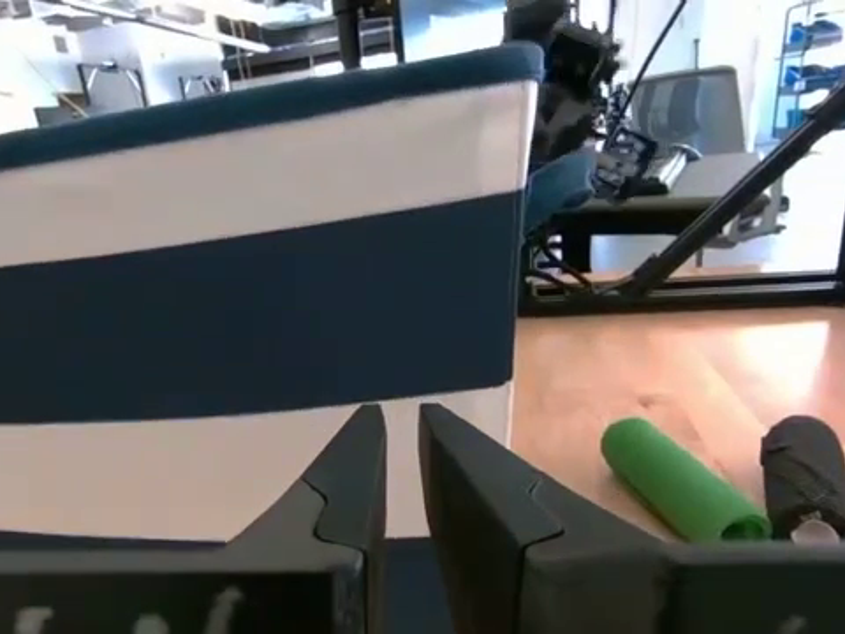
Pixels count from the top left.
Within the frame, could more equal-width items be lined up side by side to the left of the green roll at (692, 499) than to its right?
Answer:
yes
Would tapping the green roll at (692, 499) from the left move it closer to the middle of the image?
Answer:
no
